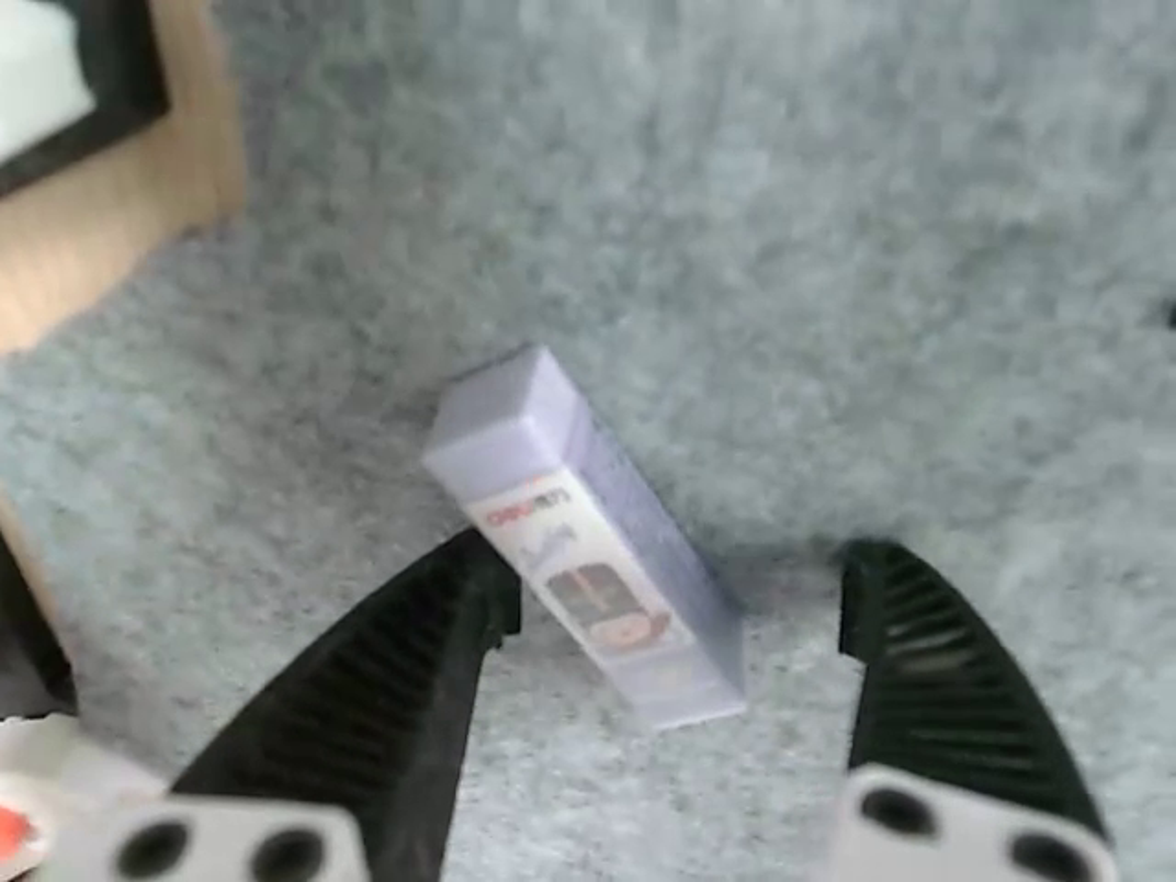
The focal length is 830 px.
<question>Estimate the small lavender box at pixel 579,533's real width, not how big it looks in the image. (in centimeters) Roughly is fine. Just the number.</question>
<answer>2</answer>
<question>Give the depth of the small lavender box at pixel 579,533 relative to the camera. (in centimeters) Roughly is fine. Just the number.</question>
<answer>11</answer>
